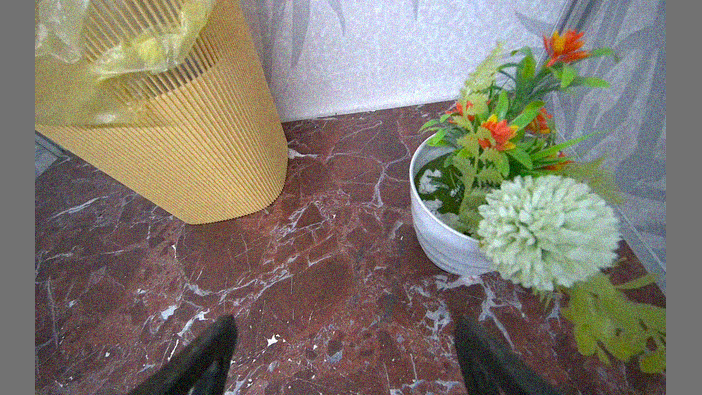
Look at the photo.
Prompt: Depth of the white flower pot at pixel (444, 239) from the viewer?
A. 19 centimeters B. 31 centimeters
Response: A

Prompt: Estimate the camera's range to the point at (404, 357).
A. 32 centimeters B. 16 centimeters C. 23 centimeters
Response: C

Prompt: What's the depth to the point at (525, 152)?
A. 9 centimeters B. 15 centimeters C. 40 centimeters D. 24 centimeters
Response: B

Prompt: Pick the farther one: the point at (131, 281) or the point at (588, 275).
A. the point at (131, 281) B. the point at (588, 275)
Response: A

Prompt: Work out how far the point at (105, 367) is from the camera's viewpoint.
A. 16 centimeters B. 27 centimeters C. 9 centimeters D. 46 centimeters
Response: B

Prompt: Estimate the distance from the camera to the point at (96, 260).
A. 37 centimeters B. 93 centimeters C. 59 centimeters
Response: A

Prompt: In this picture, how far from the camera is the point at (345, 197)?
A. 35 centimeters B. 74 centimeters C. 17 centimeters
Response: A

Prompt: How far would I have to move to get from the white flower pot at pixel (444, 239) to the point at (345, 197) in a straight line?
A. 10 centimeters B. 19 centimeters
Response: B

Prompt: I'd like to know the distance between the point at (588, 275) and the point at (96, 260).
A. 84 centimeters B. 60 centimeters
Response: B

